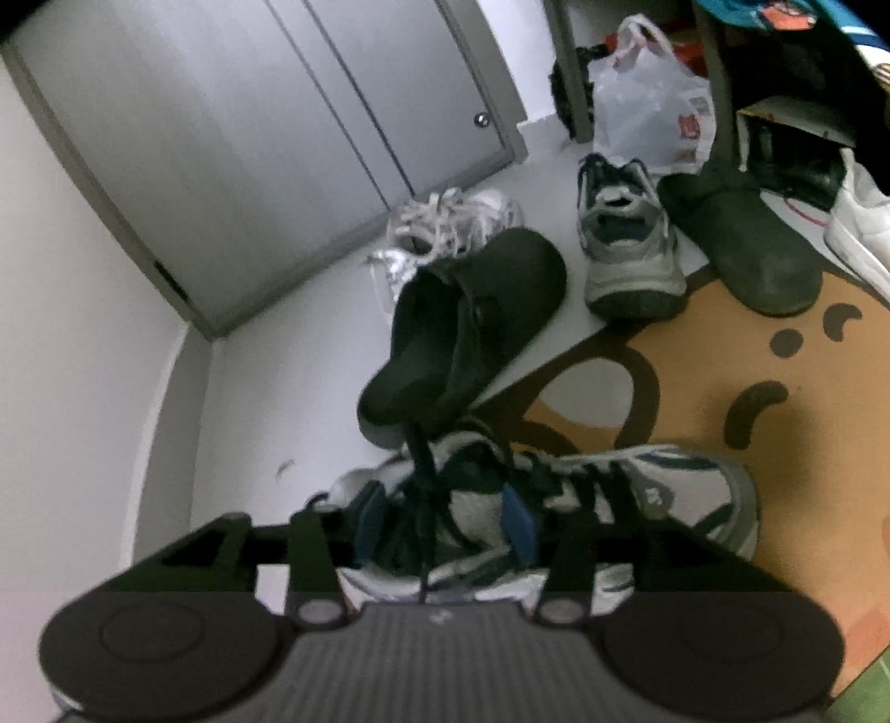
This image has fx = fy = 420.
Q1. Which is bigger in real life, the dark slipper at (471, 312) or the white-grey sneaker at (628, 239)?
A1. dark slipper

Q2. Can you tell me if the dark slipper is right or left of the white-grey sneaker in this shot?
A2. left

